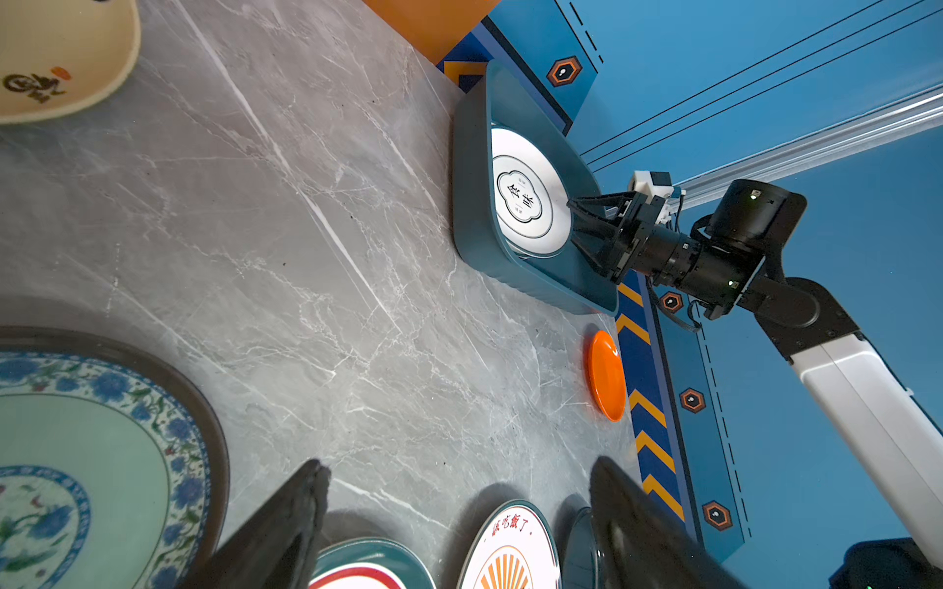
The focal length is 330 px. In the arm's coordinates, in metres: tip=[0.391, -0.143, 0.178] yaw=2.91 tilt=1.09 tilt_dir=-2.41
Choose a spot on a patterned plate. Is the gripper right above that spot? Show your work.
Patterned plate: pixel (116, 461)
Where the gripper would land: (253, 449)
Gap right in the picture ≈ -0.058 m
Gap up in the picture ≈ 0.000 m
Picture right, in the arm's axes = (cos(yaw), sin(yaw)) = (cos(2.91), sin(2.91)) = (-0.973, 0.230)
Picture up, in the arm's axes = (-sin(yaw), cos(yaw)) = (-0.230, -0.973)
Move = gap right · picture right + gap up · picture up = -0.058 · (-0.973, 0.230) + 0.000 · (-0.230, -0.973) = (0.056, -0.013) m
Goal = tip + move = (0.391, -0.143) + (0.056, -0.013) = (0.447, -0.156) m
Distance to move = √(0.056² + (-0.013)²) = 0.057 m
Lined up (within 0.02 m)? 0.057 ≥ 0.02, so no
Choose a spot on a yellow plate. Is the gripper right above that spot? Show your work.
Yellow plate: pixel (70, 43)
Where the gripper would land: (253, 449)
Gap right in the picture ≈ -0.124 m
Gap up in the picture ≈ 0.189 m
Picture right, in the arm's axes = (cos(yaw), sin(yaw)) = (cos(2.91), sin(2.91)) = (-0.973, 0.230)
Picture up, in the arm's axes = (-sin(yaw), cos(yaw)) = (-0.230, -0.973)
Move = gap right · picture right + gap up · picture up = -0.124 · (-0.973, 0.230) + 0.189 · (-0.230, -0.973) = (0.077, -0.212) m
Goal = tip + move = (0.391, -0.143) + (0.077, -0.212) = (0.468, -0.355) m
Distance to move = √(0.077² + (-0.212)²) = 0.226 m
Lined up (within 0.02 m)? 0.226 ≥ 0.02, so no
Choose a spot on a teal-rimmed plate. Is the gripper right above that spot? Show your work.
Teal-rimmed plate: pixel (512, 555)
Where the gripper would land: (253, 449)
Gap right in the picture ≈ 0.258 m
Gap up in the picture ≈ -0.108 m
Picture right, in the arm's axes = (cos(yaw), sin(yaw)) = (cos(2.91), sin(2.91)) = (-0.973, 0.230)
Picture up, in the arm's axes = (-sin(yaw), cos(yaw)) = (-0.230, -0.973)
Move = gap right · picture right + gap up · picture up = 0.258 · (-0.973, 0.230) + (-0.108) · (-0.230, -0.973) = (-0.226, 0.164) m
Goal = tip + move = (0.391, -0.143) + (-0.226, 0.164) = (0.165, 0.021) m
Distance to move = √((-0.226)² + 0.164²) = 0.279 m
Lined up (within 0.02 m)? 0.279 ≥ 0.02, so no
